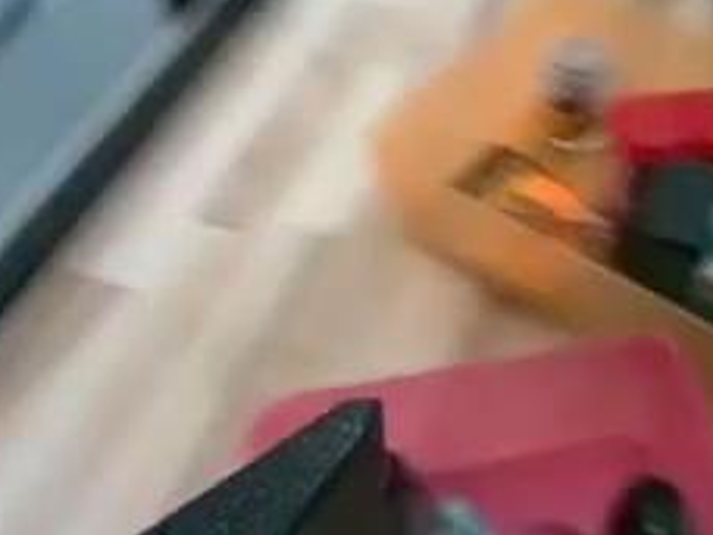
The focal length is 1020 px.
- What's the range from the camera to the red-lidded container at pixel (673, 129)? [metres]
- 0.48 m
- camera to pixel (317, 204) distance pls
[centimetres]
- 59 cm
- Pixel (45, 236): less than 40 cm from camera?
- no
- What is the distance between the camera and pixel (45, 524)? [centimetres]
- 47 cm
